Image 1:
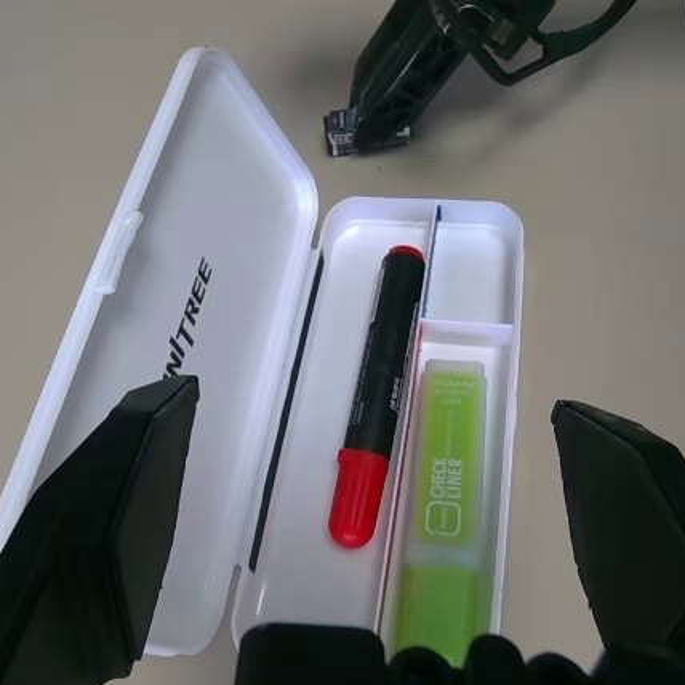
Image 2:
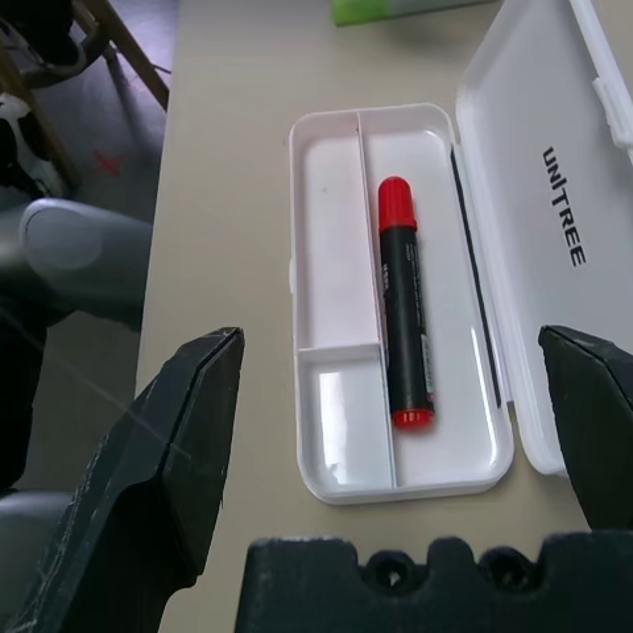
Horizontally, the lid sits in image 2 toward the right.
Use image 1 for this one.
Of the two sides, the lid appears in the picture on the left.
